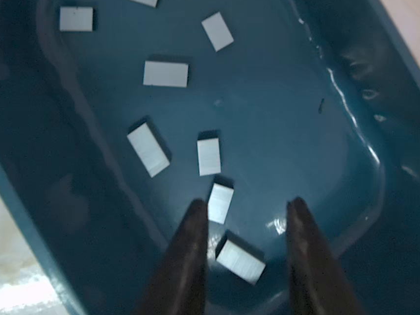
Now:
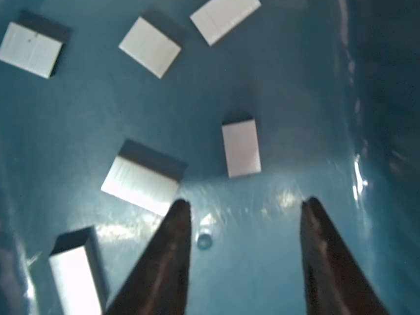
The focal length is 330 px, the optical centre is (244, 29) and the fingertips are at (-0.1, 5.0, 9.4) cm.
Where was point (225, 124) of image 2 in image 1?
[203, 20]
